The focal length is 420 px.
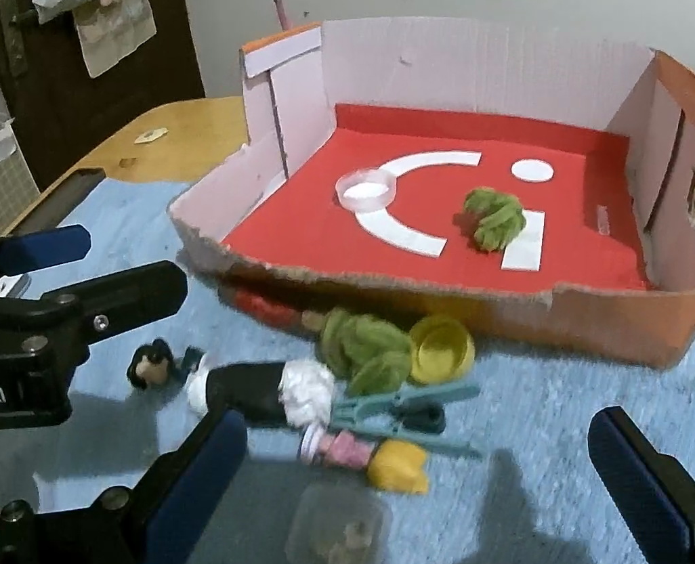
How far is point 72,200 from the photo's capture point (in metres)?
0.391

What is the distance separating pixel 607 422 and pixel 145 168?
47.4 centimetres

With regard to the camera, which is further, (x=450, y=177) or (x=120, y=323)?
(x=450, y=177)

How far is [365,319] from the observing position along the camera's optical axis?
0.173 m

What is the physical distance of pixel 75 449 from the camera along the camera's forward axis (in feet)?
0.585

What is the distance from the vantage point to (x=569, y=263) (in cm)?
20.7

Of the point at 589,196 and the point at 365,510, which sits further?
the point at 589,196

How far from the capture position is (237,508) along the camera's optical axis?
0.149m

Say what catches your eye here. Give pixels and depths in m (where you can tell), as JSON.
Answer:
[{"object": "cardboard box", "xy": [676, 326], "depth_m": 0.133}, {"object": "black bottle", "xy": [246, 391], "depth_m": 0.165}, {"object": "clear square container", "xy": [339, 536]}, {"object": "pink-and-yellow toy", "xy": [371, 455], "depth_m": 0.149}, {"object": "yellow cup", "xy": [442, 350], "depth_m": 0.172}, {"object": "clear round lid", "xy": [366, 189]}]

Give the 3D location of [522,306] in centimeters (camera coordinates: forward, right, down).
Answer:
(14.7, 6.6, 0.9)

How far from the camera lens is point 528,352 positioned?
17.8 cm

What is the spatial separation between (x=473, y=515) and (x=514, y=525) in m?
0.016

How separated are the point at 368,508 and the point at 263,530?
4.3 cm

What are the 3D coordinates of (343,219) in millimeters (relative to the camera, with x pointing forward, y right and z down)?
(269, -3, -40)

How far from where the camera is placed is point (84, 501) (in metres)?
0.157

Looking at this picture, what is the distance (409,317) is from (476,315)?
29 mm

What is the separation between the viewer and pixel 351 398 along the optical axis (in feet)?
0.551

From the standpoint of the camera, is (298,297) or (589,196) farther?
(589,196)
